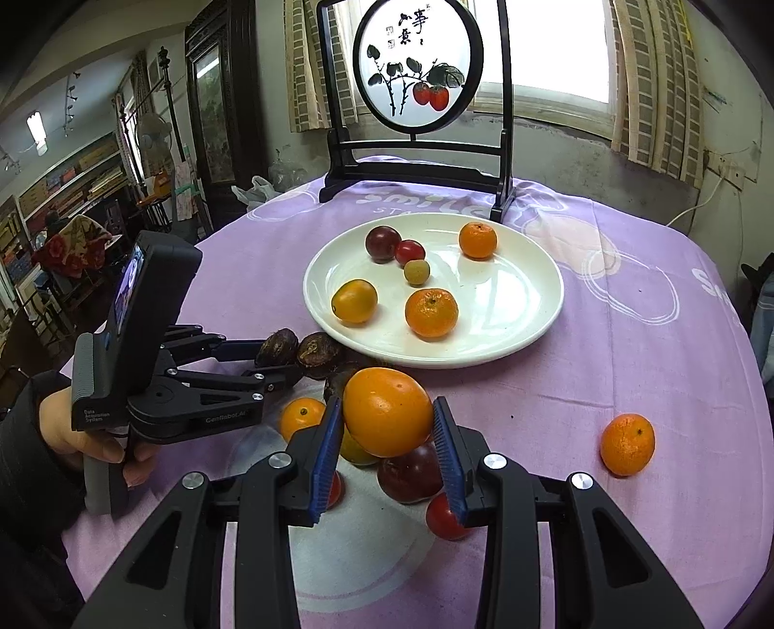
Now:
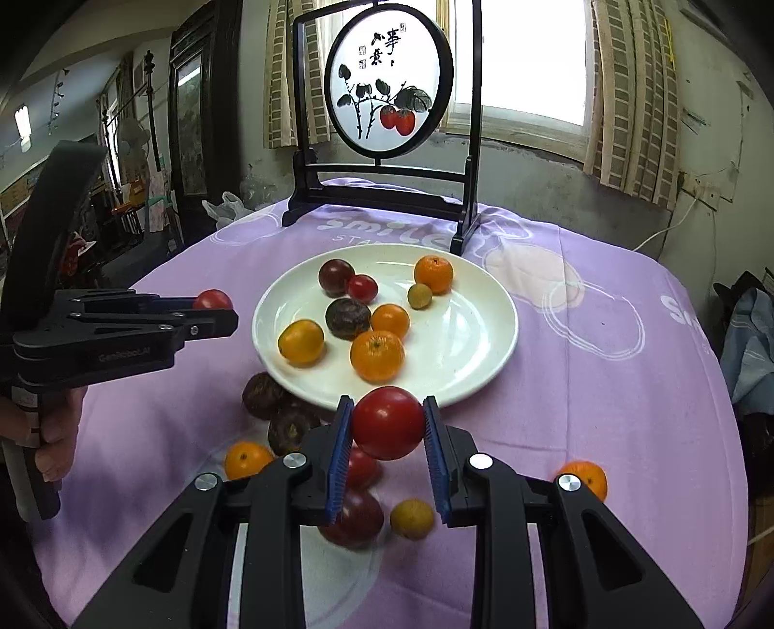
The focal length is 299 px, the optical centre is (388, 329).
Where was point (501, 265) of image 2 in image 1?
[540, 235]
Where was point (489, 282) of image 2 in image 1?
[532, 248]
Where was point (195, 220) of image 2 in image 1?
[224, 206]
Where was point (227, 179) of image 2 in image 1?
[254, 165]
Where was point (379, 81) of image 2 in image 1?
[409, 59]
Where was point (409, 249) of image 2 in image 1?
[451, 217]
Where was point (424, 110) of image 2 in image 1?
[458, 86]
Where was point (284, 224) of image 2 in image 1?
[321, 200]
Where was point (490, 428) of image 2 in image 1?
[542, 384]
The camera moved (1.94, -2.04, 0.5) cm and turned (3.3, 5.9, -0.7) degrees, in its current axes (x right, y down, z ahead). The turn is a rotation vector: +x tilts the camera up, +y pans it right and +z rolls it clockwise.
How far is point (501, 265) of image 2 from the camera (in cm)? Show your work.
Same point in image 1: (540, 235)
Lens distortion: too large to triangulate
Depth ≈ 39.0 cm
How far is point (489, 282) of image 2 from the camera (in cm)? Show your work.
Same point in image 1: (532, 248)
Lens distortion: too large to triangulate
Depth ≈ 31.2 cm
